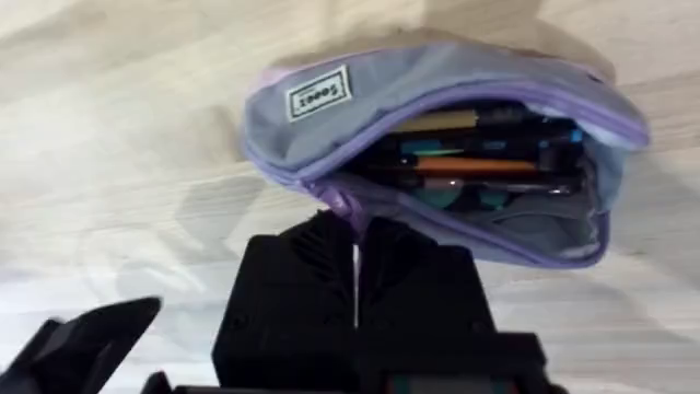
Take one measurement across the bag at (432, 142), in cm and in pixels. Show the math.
Actual size ≈ 21.7 cm
Endpoints: (245, 107), (621, 178)
Apparent size = sqrt((621 - 245)^2 + (178 - 107)^2) = 383 px
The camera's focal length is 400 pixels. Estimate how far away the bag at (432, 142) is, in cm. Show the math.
Distance from the camera = focal length * actual size / apparent size = 400 * 21.7 / 383 = 22.7 cm
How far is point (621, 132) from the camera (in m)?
0.191
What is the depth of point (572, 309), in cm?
31.2
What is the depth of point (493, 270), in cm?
31.0
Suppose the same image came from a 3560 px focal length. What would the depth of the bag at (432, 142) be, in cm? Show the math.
Distance from the camera = focal length * actual size / apparent size = 3560 * 21.7 / 383 = 201.7 cm
